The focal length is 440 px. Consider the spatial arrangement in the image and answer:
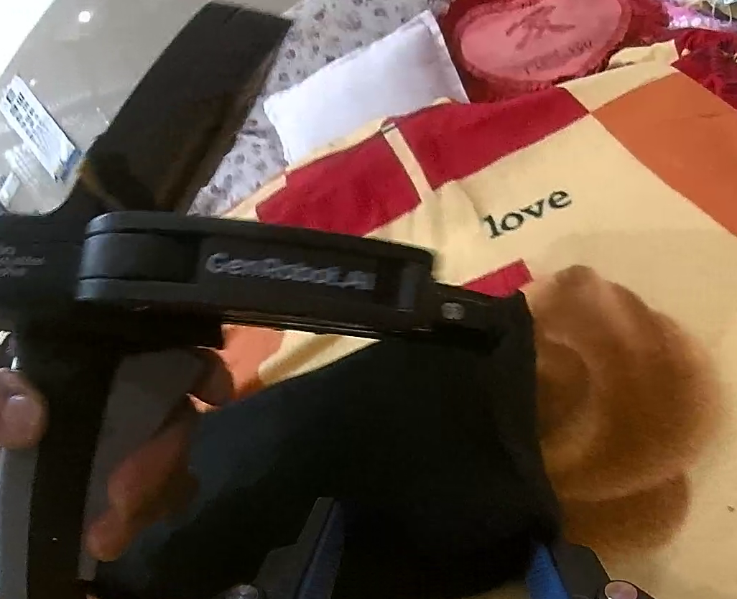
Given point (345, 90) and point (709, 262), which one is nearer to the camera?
point (709, 262)

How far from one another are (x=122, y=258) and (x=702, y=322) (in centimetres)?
17.6

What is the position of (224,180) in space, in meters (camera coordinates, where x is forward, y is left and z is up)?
(1.037, 0.356, 0.305)

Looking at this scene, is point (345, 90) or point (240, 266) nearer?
point (240, 266)

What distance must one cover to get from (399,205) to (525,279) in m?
0.14

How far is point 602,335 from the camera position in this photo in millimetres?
153

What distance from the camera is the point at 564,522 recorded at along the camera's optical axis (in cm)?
10.6

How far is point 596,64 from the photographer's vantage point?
0.61 m

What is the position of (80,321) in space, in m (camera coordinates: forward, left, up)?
(0.088, 0.068, -0.001)

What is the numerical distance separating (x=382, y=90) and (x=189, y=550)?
0.81m

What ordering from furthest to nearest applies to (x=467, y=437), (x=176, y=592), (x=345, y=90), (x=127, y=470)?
(x=345, y=90) → (x=176, y=592) → (x=467, y=437) → (x=127, y=470)

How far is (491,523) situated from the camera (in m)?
0.10

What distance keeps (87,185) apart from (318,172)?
11.26 inches

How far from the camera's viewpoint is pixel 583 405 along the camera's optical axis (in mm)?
134

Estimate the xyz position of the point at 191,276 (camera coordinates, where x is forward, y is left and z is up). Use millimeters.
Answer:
(88, 37, 6)

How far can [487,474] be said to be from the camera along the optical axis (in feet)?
0.39

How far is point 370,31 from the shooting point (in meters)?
0.87

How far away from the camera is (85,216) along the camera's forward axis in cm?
9.1

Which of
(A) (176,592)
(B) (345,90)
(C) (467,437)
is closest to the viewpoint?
(C) (467,437)

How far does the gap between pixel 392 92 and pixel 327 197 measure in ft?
1.76

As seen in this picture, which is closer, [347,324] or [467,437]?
[347,324]

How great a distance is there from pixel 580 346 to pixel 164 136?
0.16 m

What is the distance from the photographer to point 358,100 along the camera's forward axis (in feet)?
2.62
